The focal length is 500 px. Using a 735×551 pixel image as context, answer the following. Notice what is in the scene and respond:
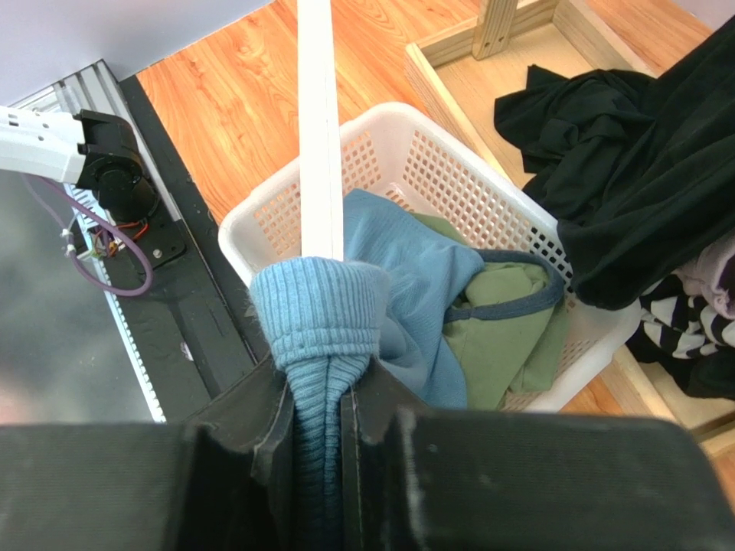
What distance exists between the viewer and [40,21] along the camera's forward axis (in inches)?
26.29

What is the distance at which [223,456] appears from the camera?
0.119ft

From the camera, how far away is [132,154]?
0.528 m

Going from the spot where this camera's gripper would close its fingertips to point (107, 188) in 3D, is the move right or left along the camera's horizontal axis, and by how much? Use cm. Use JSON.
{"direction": "left", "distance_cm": 28.0}

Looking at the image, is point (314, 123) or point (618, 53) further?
point (618, 53)

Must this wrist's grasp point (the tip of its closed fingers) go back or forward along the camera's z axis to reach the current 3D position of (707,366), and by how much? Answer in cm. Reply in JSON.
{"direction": "forward", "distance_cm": 21.1}

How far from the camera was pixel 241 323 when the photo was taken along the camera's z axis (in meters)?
0.584

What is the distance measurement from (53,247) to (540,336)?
61.3 cm

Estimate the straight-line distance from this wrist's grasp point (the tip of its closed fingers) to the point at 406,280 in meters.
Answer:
0.299

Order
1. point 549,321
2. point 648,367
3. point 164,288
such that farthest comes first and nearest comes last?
point 164,288
point 648,367
point 549,321

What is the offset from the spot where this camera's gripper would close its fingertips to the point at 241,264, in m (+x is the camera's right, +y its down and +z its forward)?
(-0.112, -0.028, 0.339)

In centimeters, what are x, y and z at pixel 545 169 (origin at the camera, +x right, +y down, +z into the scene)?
(20.5, -12.4, 59.4)

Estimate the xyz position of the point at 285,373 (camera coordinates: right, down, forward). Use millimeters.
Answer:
(-16, 20, 98)

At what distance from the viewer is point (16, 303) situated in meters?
0.602

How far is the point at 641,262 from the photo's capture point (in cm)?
33.5

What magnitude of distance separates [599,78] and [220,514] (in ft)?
2.270

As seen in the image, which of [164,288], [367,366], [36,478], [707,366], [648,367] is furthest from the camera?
[164,288]

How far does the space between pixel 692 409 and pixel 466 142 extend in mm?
362

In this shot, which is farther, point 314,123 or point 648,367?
point 648,367

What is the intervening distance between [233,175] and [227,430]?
2.075ft

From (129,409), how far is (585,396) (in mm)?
494

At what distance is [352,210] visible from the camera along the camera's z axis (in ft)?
1.855

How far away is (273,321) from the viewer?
95 millimetres

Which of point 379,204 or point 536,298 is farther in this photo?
point 379,204

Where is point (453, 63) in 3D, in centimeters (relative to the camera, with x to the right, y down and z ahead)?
(11.9, -29.7, 70.3)

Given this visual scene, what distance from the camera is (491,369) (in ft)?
1.347

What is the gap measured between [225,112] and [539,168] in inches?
17.22
